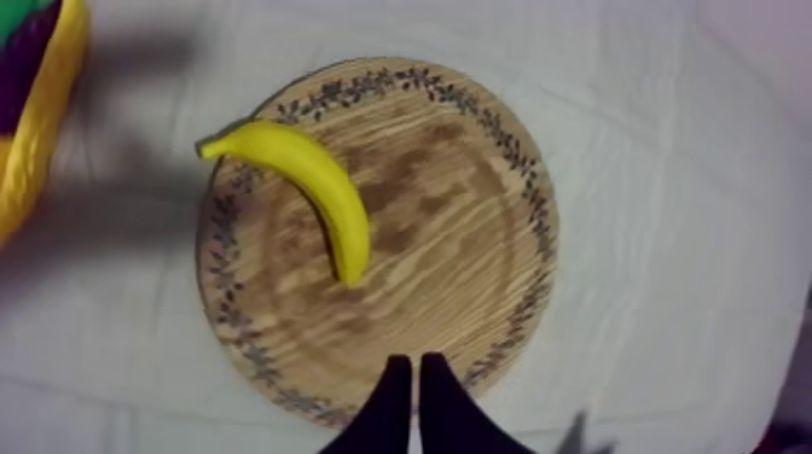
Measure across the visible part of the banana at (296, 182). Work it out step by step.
True size ≈ 13.1 cm
Endpoints: (236, 128), (368, 246)
Size in the image = √((368 − 236)² + (246 − 128)²) = 177 px
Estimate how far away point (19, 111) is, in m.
0.224
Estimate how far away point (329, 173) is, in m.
0.325
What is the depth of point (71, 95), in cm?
28.3
